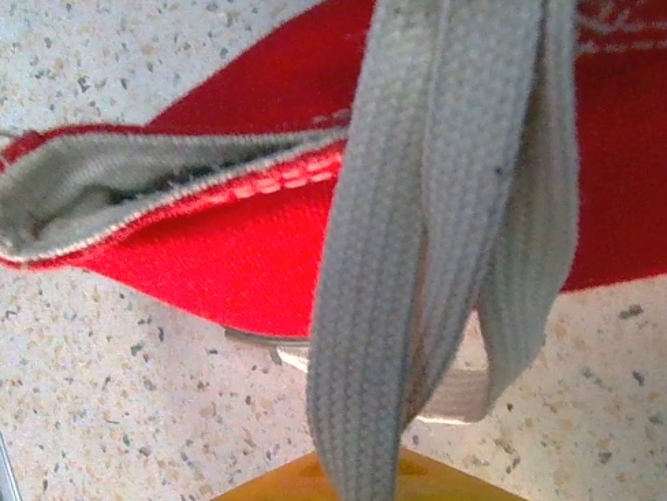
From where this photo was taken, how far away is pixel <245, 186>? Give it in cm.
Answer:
Close to 7.2 cm.
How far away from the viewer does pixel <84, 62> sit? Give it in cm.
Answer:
17.7 cm, roughly.
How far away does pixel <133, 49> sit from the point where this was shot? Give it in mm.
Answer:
Depth: 168 mm.
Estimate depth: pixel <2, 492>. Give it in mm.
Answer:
Roughly 180 mm.
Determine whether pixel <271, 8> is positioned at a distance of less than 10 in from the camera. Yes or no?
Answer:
Yes.
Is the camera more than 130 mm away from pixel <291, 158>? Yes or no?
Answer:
No.
